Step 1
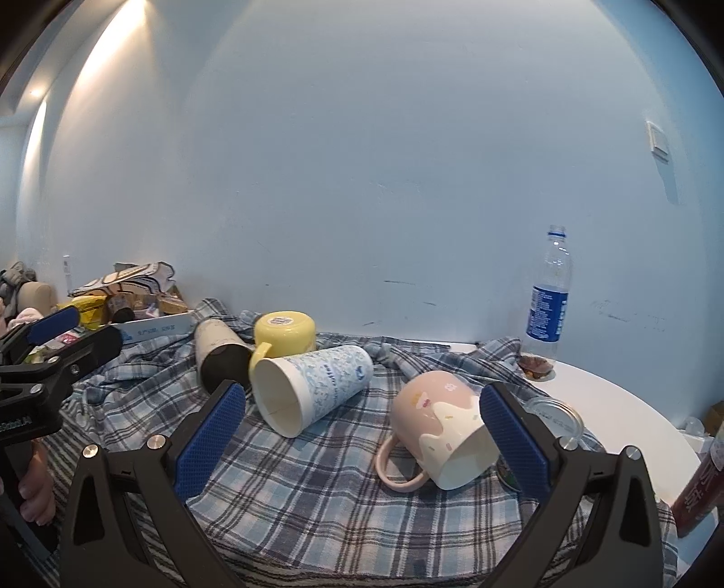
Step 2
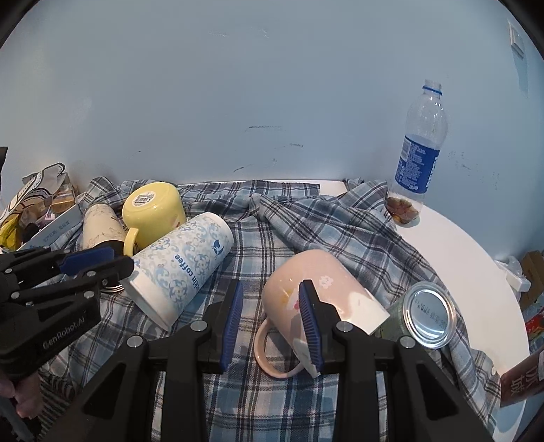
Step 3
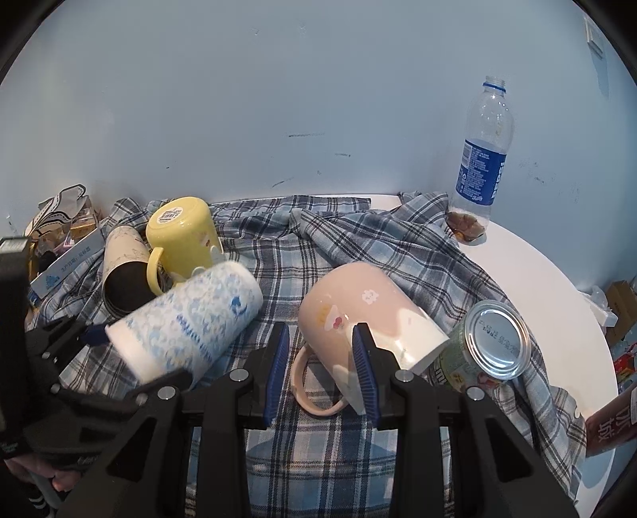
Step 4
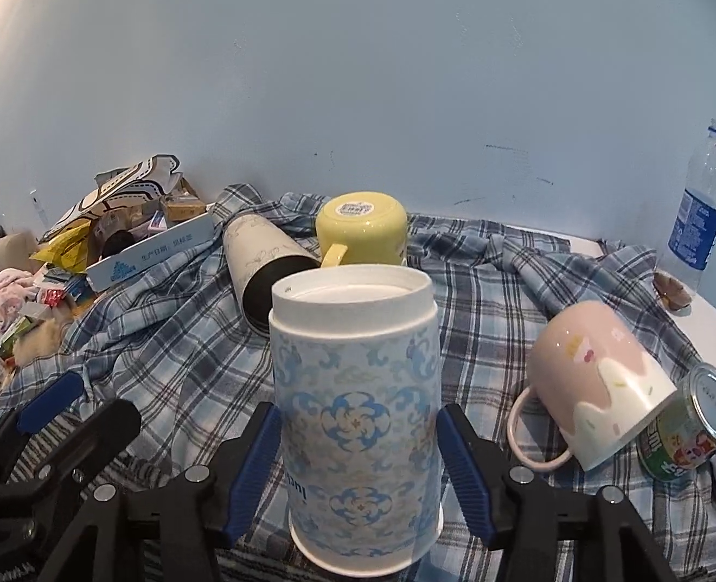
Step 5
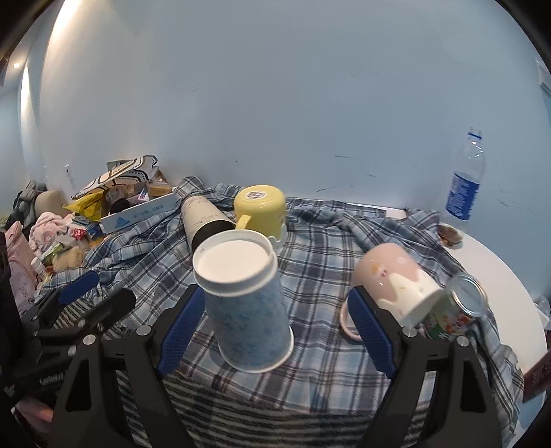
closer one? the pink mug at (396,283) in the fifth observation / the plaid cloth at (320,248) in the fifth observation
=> The pink mug.
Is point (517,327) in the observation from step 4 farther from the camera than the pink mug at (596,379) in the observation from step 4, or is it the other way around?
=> Point (517,327) in the observation from step 4.
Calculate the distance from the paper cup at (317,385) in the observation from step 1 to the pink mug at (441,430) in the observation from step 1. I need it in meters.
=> 0.130 m.
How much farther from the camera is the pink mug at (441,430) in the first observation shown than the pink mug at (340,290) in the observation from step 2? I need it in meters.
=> 0.041 m.
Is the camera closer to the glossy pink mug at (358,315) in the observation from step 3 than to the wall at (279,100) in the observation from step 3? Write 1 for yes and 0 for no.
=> 1
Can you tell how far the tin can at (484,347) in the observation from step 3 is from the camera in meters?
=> 0.128 m.
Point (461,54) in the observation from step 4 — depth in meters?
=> 0.317 m.
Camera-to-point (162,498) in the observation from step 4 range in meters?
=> 0.058 m.
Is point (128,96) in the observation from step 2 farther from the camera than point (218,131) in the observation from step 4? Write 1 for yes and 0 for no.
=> 0
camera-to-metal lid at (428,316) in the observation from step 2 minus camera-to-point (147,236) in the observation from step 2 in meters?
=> -0.099 m.
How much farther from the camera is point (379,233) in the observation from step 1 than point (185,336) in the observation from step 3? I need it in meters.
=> 0.333 m.
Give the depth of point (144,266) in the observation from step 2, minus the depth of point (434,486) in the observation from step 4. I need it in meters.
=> 0.049 m.
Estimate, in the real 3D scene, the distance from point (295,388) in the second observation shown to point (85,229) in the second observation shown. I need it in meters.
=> 0.338 m.
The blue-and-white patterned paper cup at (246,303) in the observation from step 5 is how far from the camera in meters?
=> 0.136 m.
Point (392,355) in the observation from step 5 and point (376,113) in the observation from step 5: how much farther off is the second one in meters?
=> 0.296 m.
